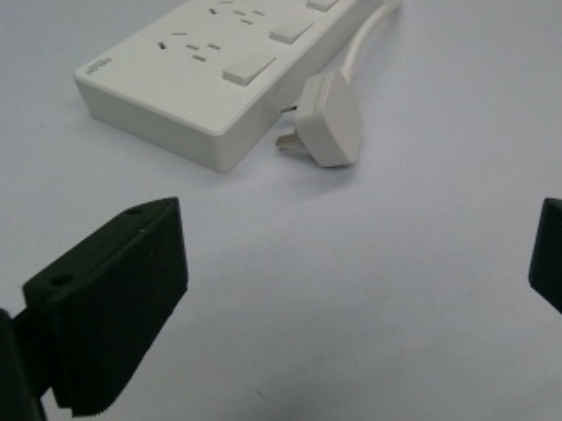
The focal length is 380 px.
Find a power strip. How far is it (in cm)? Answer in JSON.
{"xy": [199, 71], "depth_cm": 18.9}
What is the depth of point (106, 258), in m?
0.068
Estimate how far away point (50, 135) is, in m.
0.188
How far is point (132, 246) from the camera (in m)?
0.073
